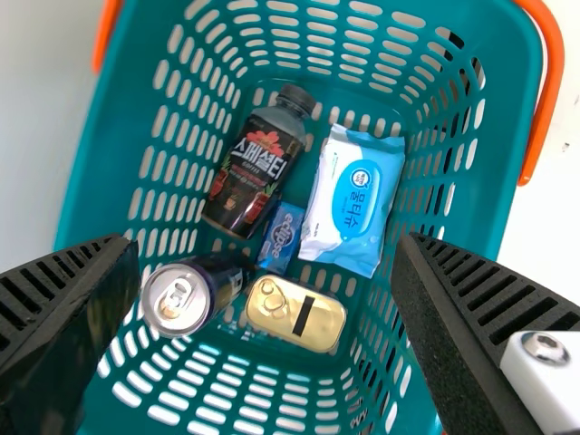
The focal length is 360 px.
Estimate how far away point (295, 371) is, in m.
0.387
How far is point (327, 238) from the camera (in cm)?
35.6
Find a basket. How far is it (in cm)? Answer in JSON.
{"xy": [441, 72], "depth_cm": 29.5}
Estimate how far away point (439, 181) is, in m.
0.279
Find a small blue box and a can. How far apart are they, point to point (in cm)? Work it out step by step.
Small blue box: at (283, 235), depth: about 38.5 cm
Can: at (192, 289), depth: about 26.2 cm
Offset across the image: about 7.2 cm
Depth offset = 38.5 - 26.2 = 12.3 cm
Total distance = sqrt(offset across the image^2 + depth offset^2) = sqrt(7.2^2 + 12.3^2) = 14.3 cm
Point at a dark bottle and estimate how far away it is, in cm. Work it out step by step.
Pixel: (256, 165)
Opposite edges: (224, 228), (298, 87)
Apparent size = sqrt((298 - 224)^2 + (228 - 87)^2) = 159 px
Real size: about 15.9 cm
Distance = focal length * real size / apparent size = 360 * 15.9 / 159 = 36.0 cm
